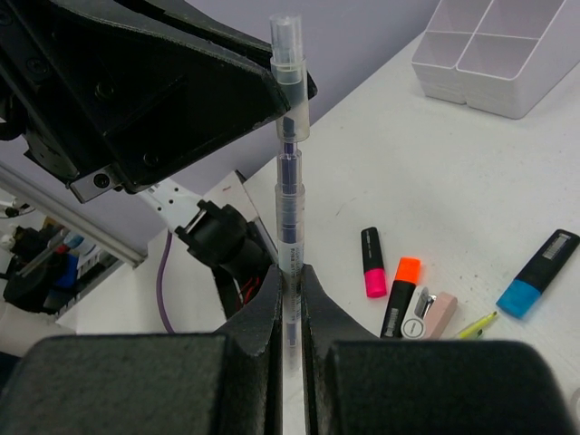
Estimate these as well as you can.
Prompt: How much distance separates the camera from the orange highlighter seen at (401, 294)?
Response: Approx. 41.3 centimetres

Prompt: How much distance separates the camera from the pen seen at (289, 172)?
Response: Approx. 11.0 centimetres

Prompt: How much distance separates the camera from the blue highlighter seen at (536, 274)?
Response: Approx. 34.9 centimetres

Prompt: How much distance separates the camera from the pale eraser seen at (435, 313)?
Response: Approx. 37.3 centimetres

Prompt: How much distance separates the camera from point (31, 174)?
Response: Approx. 64.5 centimetres

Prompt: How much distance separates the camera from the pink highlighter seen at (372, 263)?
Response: Approx. 46.0 centimetres

